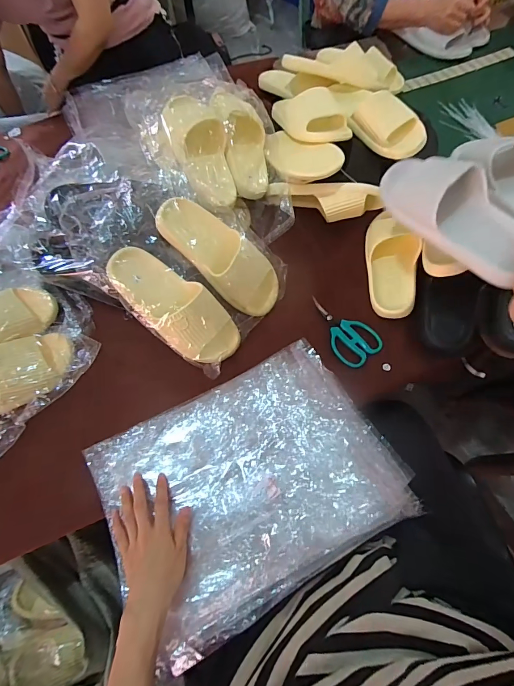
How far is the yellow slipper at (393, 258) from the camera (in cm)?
67.0
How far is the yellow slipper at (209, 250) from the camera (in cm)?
62.2
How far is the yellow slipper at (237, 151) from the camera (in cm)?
70.4
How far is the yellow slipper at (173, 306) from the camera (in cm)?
57.8
